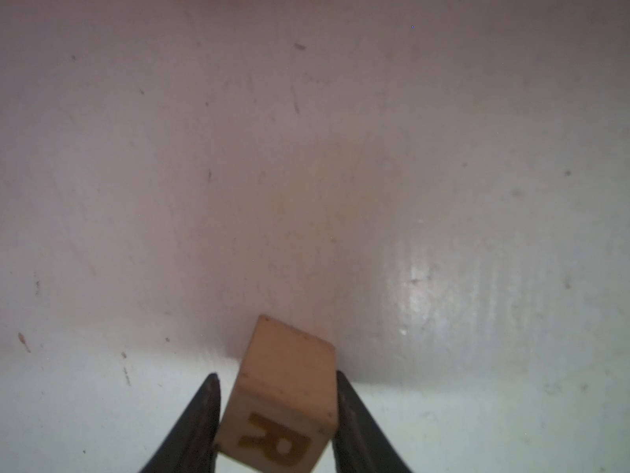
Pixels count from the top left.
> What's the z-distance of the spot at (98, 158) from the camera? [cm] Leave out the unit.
8.3
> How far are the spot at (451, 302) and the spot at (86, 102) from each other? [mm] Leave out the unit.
135
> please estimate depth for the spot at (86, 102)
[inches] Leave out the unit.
3.1
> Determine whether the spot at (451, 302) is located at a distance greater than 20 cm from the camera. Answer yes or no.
no
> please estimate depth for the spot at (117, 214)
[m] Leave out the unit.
0.089
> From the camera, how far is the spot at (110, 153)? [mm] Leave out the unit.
82
